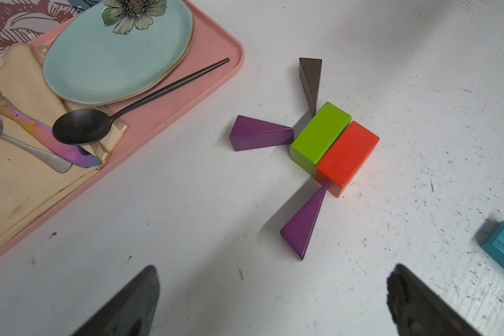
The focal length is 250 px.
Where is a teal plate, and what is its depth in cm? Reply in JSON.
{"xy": [121, 46], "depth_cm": 34.4}
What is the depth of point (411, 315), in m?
0.080
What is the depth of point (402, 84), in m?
0.286
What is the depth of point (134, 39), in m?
0.348
